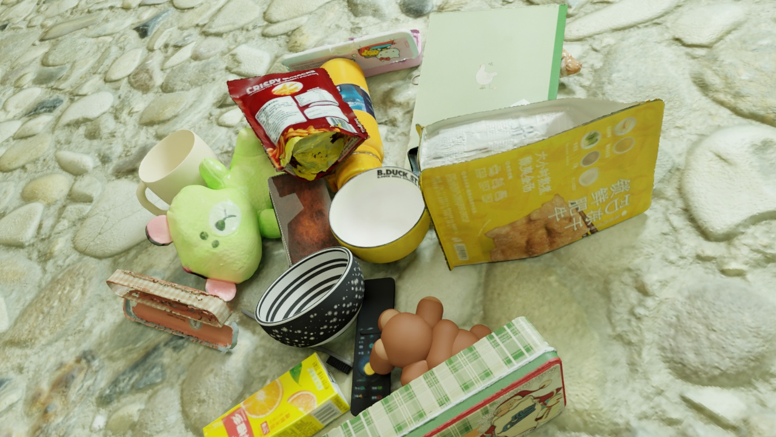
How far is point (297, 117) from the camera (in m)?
0.676
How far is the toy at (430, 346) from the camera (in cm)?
53.9
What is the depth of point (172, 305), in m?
0.642
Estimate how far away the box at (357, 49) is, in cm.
86.4
